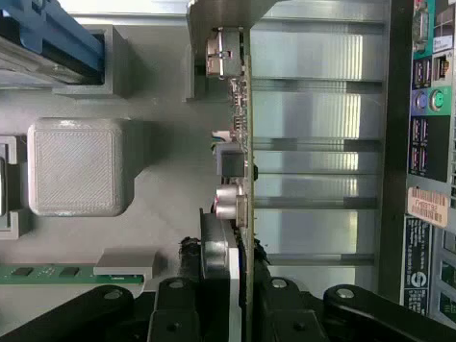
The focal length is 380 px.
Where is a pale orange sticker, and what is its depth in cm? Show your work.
Location: (428, 206)
Edge pixels: (424, 220), (430, 191)
Apparent size = sqrt((430 - 424)**2 + (220 - 191)**2) = 30 px
Real size ~ 1.7 cm
Depth = focal length * real size / apparent size = 380 * 1.7 / 30 = 21.5 cm
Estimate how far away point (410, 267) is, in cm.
21.7
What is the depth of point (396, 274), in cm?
22.0
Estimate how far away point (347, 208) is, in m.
0.22
